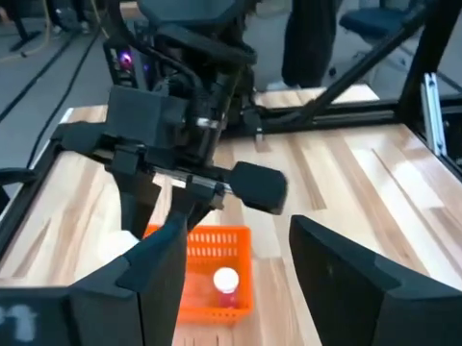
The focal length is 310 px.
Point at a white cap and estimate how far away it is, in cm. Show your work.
Pixel: (226, 277)
Opposite edges: (226, 267), (226, 293)
Size in the image = 293 - 267 = 26 px
Real size: about 2.7 cm
Depth = focal length * real size / size in the image = 310 * 2.7 / 26 = 32.2 cm
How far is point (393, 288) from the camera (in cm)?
5.8
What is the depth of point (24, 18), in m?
4.297
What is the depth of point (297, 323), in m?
0.354
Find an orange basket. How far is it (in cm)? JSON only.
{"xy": [218, 243], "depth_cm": 40.8}
